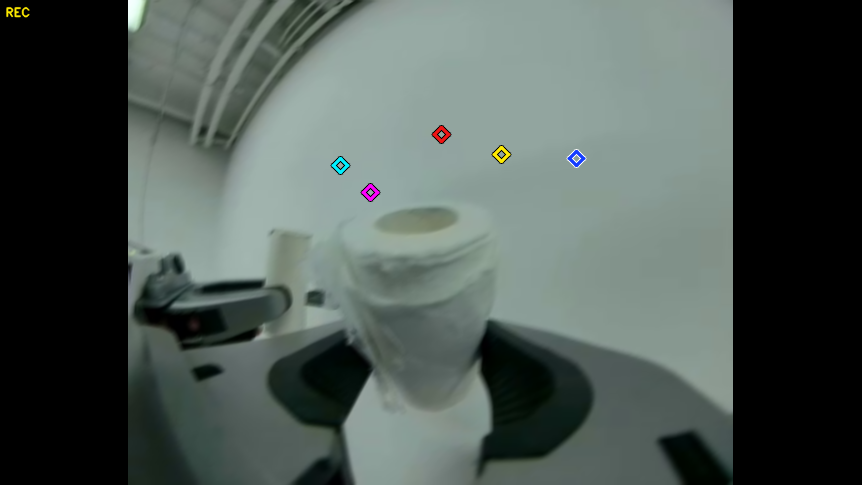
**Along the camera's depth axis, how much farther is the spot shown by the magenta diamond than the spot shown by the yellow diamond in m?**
0.105

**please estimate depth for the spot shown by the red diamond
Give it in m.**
0.324

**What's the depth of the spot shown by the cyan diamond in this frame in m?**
0.435

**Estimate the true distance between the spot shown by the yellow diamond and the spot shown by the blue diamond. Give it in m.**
0.119

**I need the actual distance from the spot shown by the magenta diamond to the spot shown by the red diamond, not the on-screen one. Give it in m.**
0.190

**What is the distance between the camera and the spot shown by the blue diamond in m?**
0.229

